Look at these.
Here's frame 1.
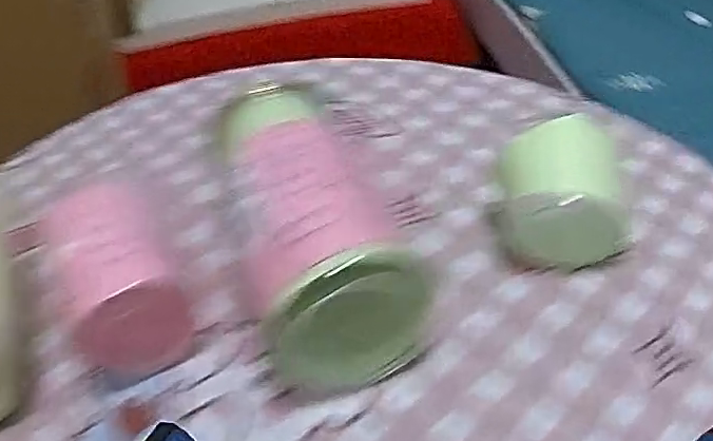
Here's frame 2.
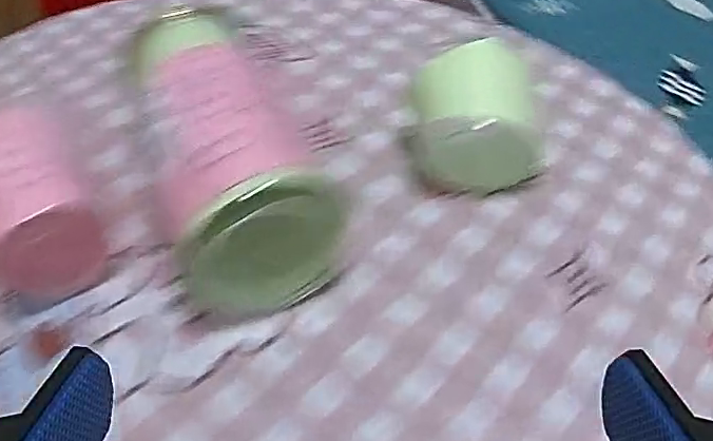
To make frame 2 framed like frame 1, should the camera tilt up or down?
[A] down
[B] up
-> [B]
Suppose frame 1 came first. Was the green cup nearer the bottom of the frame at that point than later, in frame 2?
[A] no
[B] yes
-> [B]
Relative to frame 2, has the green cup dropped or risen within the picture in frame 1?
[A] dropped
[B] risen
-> [A]
